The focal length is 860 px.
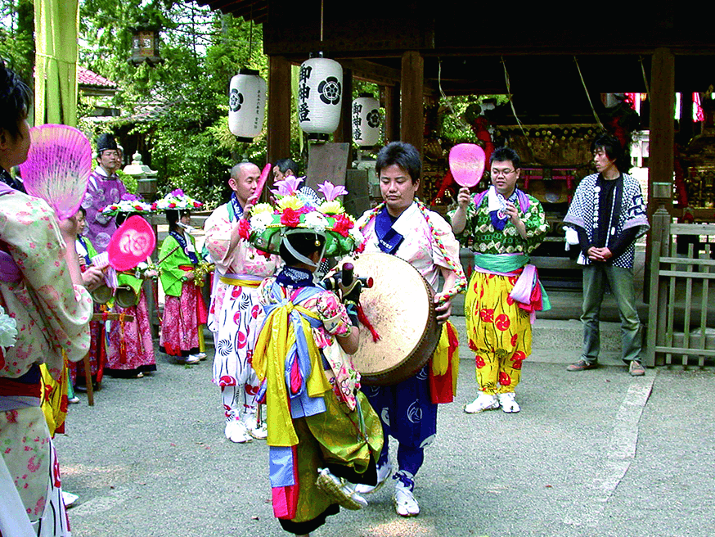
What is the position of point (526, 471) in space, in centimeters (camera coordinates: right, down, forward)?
(90, 108, 465)

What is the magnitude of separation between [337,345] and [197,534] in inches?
45.5

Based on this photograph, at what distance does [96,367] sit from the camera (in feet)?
21.6

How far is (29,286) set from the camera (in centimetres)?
213

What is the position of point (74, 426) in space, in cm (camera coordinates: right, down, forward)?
(-181, 101, 554)

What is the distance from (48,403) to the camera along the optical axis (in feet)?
10.8

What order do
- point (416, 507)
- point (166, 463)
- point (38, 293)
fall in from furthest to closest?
point (166, 463) > point (416, 507) > point (38, 293)

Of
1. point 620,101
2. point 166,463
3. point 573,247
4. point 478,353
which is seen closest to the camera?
point 166,463

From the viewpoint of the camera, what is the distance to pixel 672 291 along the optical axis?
23.1ft

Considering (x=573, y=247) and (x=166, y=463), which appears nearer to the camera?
(x=166, y=463)

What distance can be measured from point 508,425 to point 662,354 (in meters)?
2.24

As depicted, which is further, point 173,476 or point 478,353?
point 478,353

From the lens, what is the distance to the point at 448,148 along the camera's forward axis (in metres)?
11.5

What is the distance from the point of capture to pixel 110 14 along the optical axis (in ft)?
55.0

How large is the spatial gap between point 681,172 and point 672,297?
4.55 metres

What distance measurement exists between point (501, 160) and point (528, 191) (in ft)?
18.2

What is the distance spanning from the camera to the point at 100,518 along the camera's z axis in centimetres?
397

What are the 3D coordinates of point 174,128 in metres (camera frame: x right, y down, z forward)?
(-3.92, -3.01, 18.25)

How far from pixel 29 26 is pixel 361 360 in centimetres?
1452

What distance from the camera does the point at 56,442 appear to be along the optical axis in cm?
518

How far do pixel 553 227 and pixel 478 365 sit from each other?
17.6 feet

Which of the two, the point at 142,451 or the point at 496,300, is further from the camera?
the point at 496,300

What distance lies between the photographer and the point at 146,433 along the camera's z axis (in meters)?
5.41
